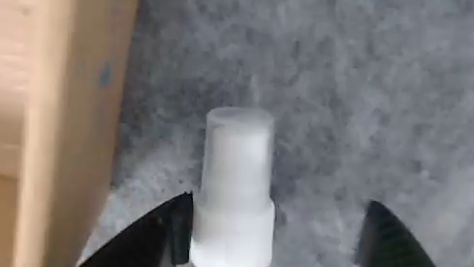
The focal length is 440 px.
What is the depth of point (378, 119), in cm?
11.8
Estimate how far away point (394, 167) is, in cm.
12.3
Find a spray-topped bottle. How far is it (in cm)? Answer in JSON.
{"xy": [235, 206], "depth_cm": 12.0}
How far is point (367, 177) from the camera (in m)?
0.124
